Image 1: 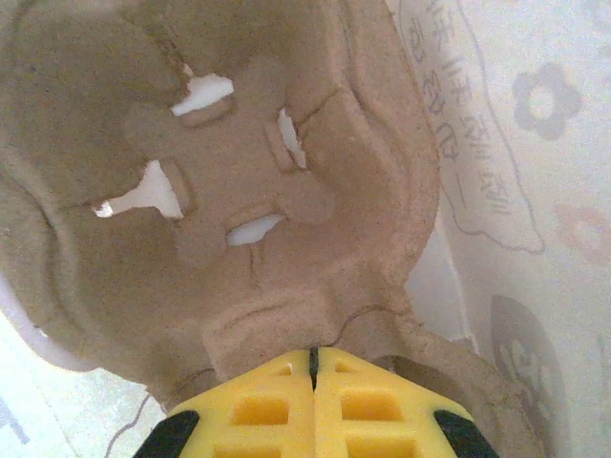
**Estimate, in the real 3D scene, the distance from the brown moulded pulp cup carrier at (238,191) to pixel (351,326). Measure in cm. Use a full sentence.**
A straight line from the brown moulded pulp cup carrier at (238,191) to pixel (351,326) would be 5.6 centimetres long.

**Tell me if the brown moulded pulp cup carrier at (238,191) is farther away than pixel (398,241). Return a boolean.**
true

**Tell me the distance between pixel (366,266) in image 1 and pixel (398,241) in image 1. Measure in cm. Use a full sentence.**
A straight line from pixel (366,266) in image 1 to pixel (398,241) in image 1 would be 1.1 centimetres long.

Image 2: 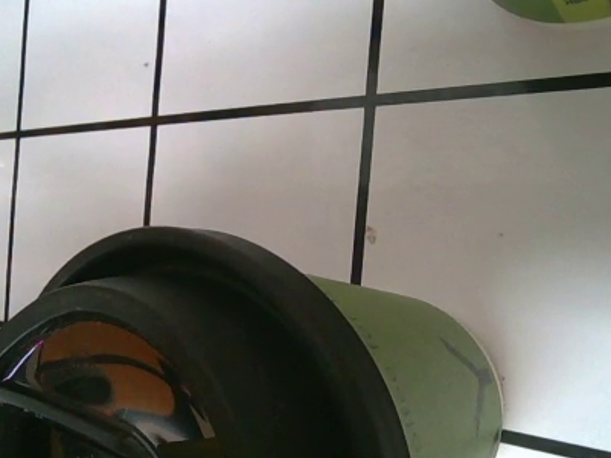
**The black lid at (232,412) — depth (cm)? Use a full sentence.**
Along the camera's viewing axis, the black lid at (232,412) is 7.2 centimetres out.

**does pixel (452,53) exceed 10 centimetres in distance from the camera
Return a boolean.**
true

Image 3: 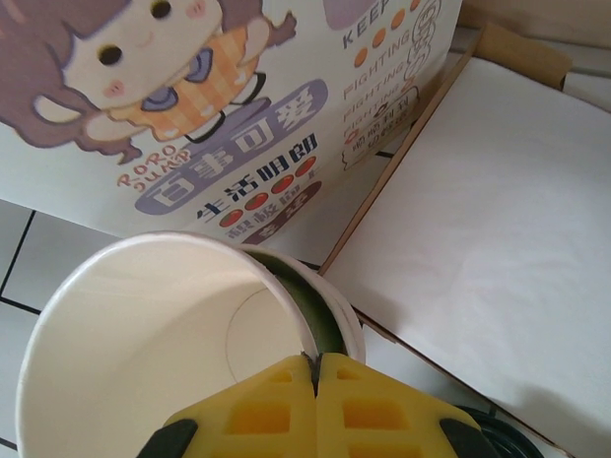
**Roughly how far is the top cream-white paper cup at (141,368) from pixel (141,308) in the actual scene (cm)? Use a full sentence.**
As the crow flies, the top cream-white paper cup at (141,368) to pixel (141,308) is 2.5 centimetres.

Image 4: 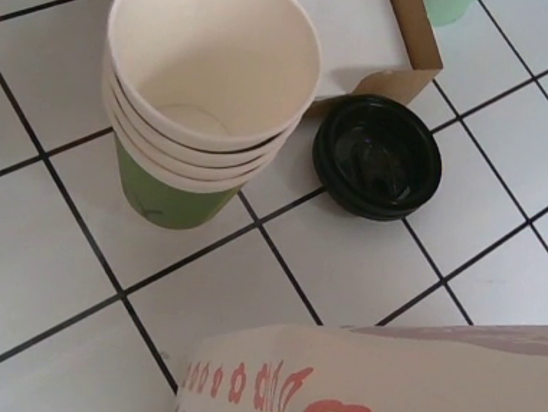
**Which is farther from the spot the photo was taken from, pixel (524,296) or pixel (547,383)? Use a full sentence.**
When pixel (524,296) and pixel (547,383) are compared by camera distance, the farther is pixel (524,296).

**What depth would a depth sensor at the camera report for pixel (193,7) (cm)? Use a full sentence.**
The depth of pixel (193,7) is 26.4 centimetres.

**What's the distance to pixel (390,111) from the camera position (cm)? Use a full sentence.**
Seen from the camera, pixel (390,111) lies at a depth of 40.5 centimetres.

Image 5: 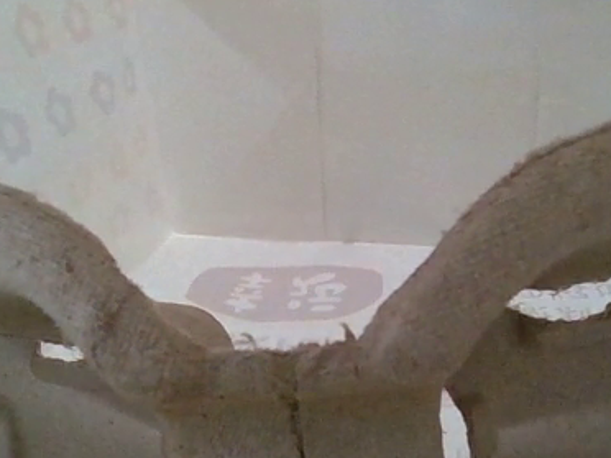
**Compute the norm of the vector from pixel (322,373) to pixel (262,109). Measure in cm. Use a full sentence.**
Pixel (322,373) and pixel (262,109) are 23.0 centimetres apart.

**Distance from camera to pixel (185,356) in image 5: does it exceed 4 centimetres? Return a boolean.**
true

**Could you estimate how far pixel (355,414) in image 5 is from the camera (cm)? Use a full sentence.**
The z-distance from the camera to pixel (355,414) in image 5 is 6.8 centimetres.

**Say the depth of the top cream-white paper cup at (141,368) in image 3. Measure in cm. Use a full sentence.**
Measured from the camera, the top cream-white paper cup at (141,368) in image 3 is 14.2 centimetres away.

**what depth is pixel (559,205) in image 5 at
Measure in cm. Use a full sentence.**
Pixel (559,205) in image 5 sits 6.6 centimetres from the camera.

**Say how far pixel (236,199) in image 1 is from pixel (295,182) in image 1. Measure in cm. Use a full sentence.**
A straight line from pixel (236,199) in image 1 to pixel (295,182) in image 1 would be 2.0 centimetres long.

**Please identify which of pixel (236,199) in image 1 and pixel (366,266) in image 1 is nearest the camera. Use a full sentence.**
From the camera's viewpoint, the closer of pixel (236,199) in image 1 and pixel (366,266) in image 1 is pixel (366,266) in image 1.

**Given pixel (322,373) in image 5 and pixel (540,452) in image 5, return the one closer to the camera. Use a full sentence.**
Measured from the camera, the closer of pixel (322,373) in image 5 and pixel (540,452) in image 5 is pixel (322,373) in image 5.

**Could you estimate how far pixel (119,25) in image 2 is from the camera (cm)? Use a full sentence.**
Seen from the camera, pixel (119,25) in image 2 lies at a depth of 27.2 centimetres.

